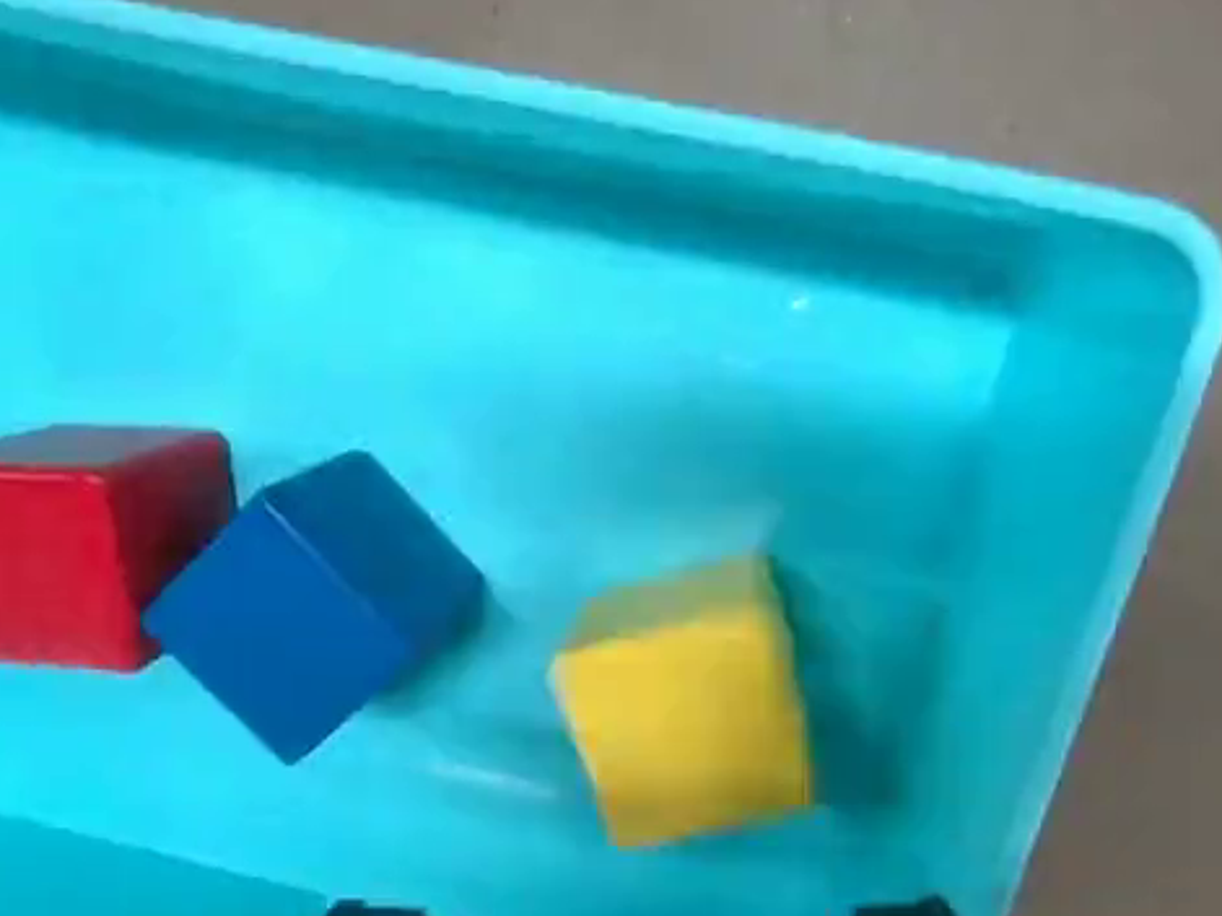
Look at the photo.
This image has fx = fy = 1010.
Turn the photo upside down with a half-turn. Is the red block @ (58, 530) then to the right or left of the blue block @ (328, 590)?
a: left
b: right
b
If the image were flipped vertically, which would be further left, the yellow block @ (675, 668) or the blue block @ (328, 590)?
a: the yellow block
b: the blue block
b
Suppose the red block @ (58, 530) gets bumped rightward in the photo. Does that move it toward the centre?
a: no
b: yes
b
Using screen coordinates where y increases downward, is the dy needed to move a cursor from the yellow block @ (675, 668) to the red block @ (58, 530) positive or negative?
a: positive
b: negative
b
